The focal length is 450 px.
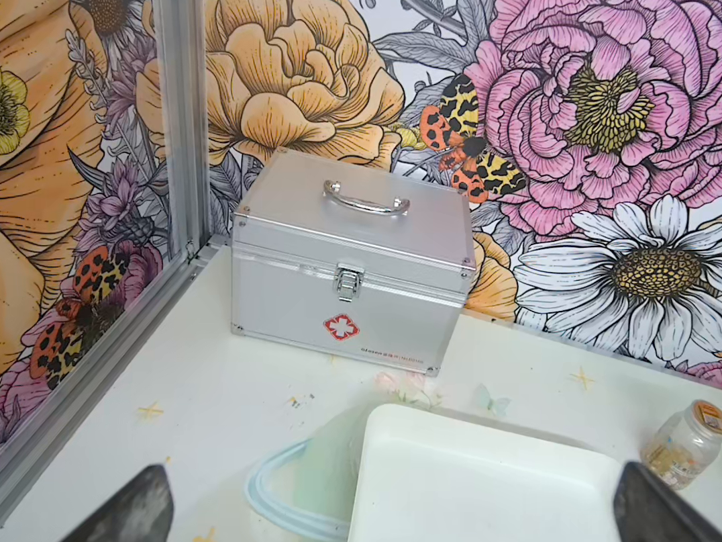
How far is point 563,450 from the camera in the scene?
467 mm

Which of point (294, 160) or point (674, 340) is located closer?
point (294, 160)

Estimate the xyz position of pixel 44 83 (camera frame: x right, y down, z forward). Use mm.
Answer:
(-264, -149, 395)

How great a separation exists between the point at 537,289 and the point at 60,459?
564 millimetres

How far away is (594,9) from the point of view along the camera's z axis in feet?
1.392

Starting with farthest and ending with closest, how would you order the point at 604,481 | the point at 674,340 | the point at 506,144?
the point at 674,340 → the point at 506,144 → the point at 604,481

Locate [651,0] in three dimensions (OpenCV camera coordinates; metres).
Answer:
(0.288, -0.251, 0.406)

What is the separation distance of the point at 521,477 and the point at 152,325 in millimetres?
444

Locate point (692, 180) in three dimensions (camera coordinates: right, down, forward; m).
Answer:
(0.389, -0.099, 0.490)

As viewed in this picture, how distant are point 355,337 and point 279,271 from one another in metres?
0.114

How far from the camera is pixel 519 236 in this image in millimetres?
589

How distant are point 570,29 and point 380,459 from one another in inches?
18.04

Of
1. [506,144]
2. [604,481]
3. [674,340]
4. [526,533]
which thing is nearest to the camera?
[526,533]

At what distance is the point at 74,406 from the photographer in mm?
484

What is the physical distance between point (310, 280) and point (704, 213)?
0.474 meters

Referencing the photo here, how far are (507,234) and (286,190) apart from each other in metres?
0.295

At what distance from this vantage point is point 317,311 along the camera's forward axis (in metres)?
0.515

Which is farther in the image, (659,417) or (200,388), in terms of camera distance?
(659,417)

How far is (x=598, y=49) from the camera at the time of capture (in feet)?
1.453

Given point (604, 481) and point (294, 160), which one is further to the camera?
point (294, 160)

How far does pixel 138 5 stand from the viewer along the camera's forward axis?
47.3 cm

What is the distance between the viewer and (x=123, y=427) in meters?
0.460

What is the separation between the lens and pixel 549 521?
44.6 cm
